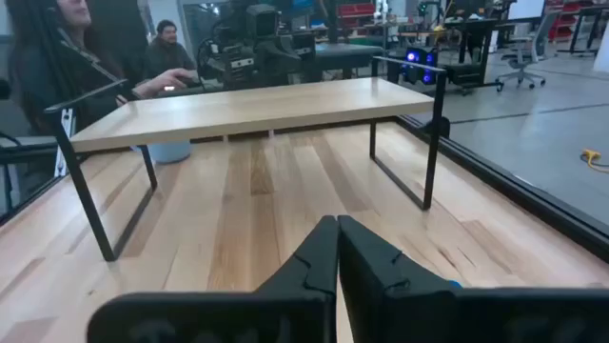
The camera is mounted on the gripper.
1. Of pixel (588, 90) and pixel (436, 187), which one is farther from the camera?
pixel (588, 90)
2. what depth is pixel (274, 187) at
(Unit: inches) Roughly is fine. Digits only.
20
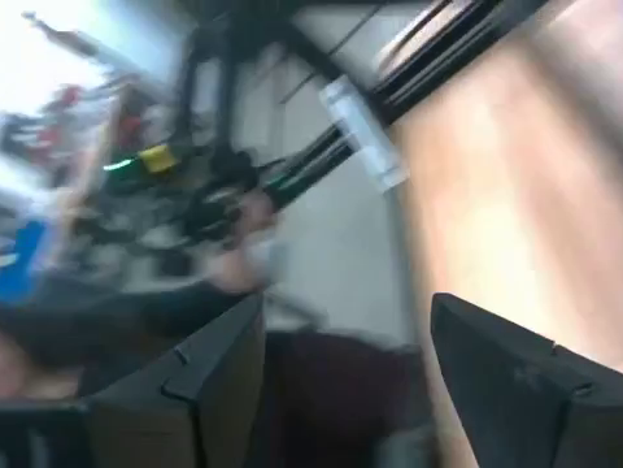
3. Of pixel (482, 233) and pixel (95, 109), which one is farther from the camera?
pixel (95, 109)
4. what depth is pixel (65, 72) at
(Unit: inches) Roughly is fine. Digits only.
107
